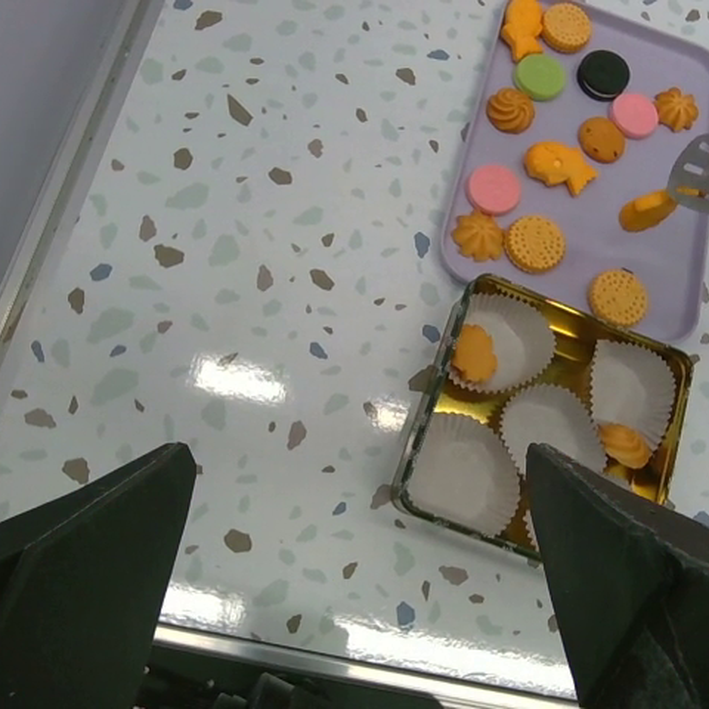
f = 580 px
Operator: Should you shift left or right to be lined up with the lilac tray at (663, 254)?
Robot: Right.
Operator: Determine the axial distance between the fingertips and the gold tin at (578, 331).
Robot: 8.4 inches.
Operator: State the lateral offset of the small orange cookie at (535, 244) with respect to the gripper tips.
Robot: 5.0 inches to the right.
Operator: How far ahead, along the approach direction, is the small orange cookie at (535, 244) from the gripper fingers?
Robot: 11.4 inches.
Operator: can u tell if the gold tin at (578, 331) is left or right of gripper
Robot: Right.
Operator: Would moving the gripper 23 inches in its pointing direction leave it still before the lilac tray? (yes/no)
Robot: No.
